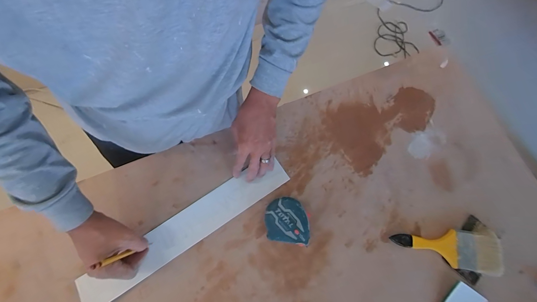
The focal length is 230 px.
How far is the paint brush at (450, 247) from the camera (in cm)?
46.5
